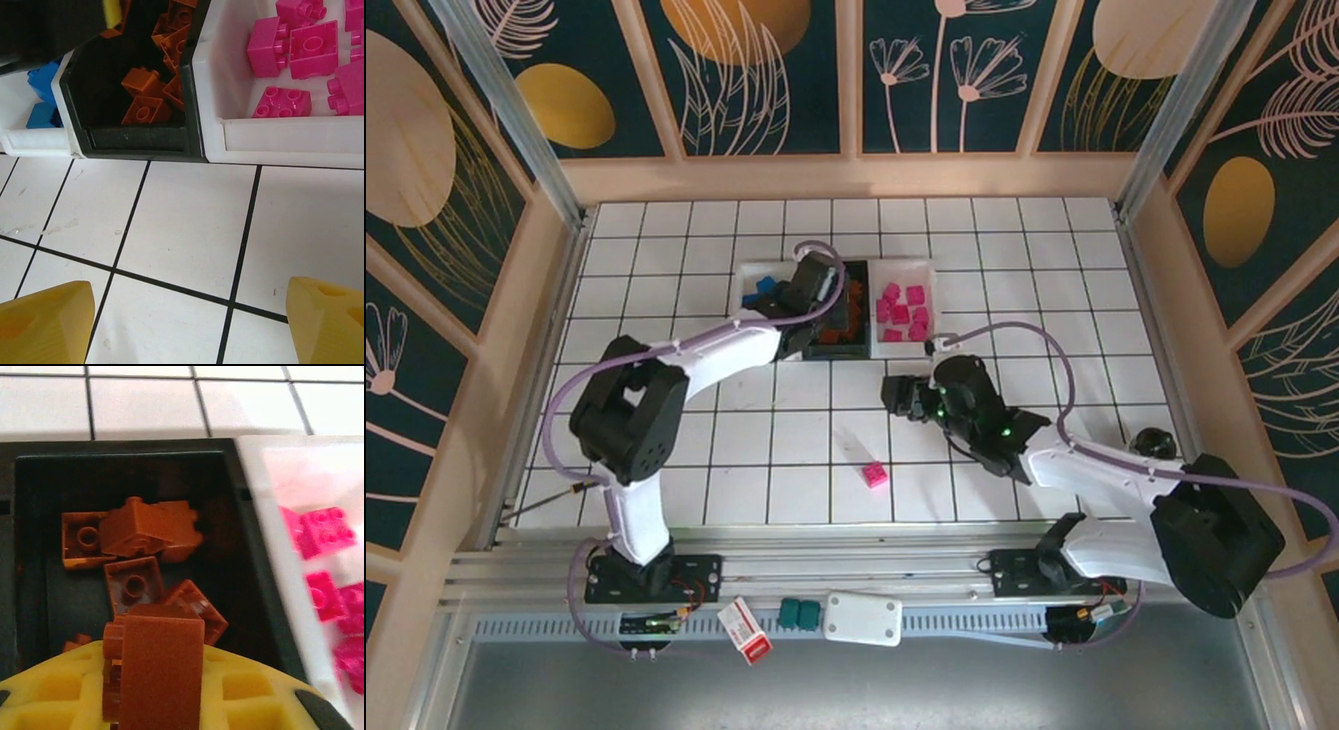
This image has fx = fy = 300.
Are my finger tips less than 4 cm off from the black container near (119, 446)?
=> No
